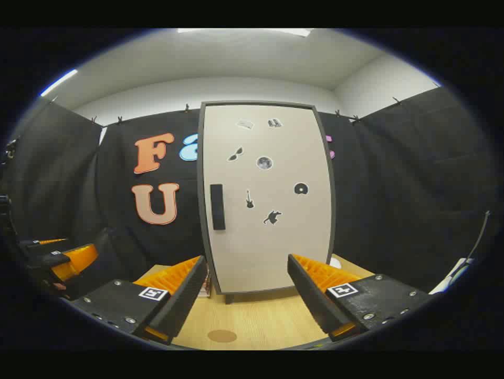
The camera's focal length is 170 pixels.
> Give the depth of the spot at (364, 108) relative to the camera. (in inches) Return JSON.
{"estimate_in": 50.9}
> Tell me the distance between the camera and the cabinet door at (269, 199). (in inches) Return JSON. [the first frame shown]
{"estimate_in": 17.8}
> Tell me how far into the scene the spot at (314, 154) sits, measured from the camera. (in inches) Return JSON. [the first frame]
{"estimate_in": 18.5}
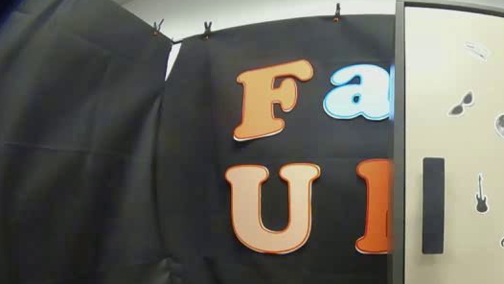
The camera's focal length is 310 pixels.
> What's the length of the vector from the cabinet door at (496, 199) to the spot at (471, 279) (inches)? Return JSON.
{"estimate_in": 5.5}
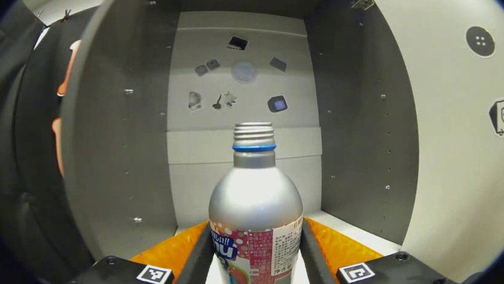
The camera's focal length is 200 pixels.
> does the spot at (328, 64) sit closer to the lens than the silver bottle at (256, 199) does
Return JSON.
{"estimate": false}
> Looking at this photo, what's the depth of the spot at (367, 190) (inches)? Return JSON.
{"estimate_in": 11.6}
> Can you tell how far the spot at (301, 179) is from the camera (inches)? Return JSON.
{"estimate_in": 17.2}
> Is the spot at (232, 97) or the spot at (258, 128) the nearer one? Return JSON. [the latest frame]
{"estimate": "spot at (258, 128)"}
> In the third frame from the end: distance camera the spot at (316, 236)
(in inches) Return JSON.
{"estimate_in": 18.2}
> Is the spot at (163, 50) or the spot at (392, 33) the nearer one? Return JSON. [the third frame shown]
{"estimate": "spot at (392, 33)"}
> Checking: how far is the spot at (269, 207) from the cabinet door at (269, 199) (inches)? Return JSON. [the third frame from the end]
{"estimate_in": 0.9}
